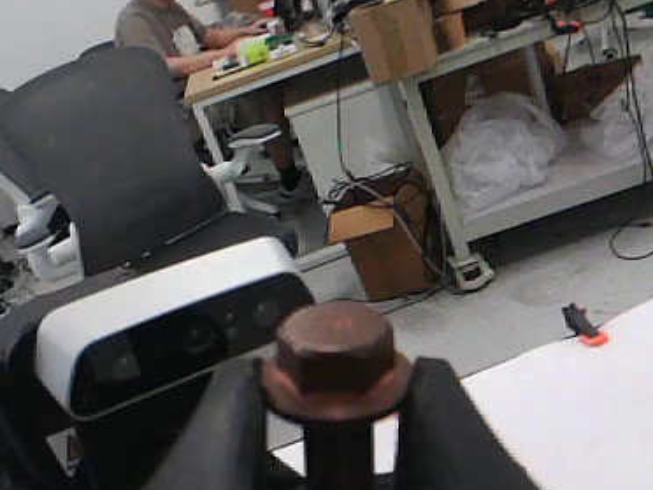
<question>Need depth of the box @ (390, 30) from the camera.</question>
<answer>approximately 95.8 in</answer>
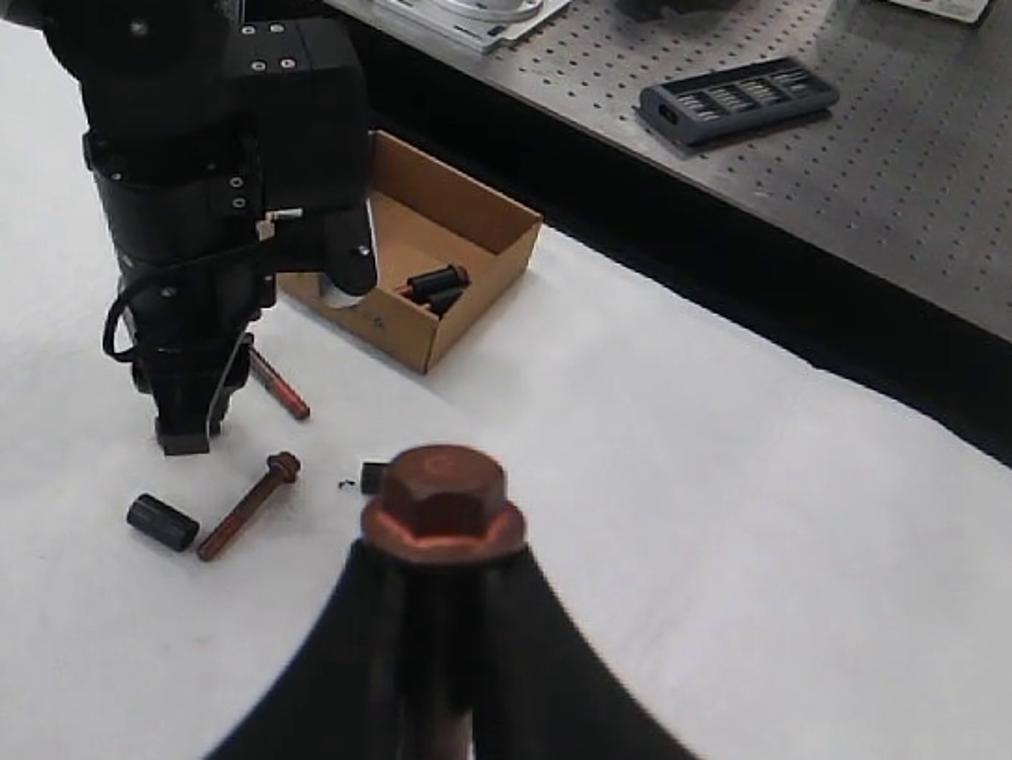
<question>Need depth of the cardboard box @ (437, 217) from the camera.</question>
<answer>approximately 28.0 in</answer>
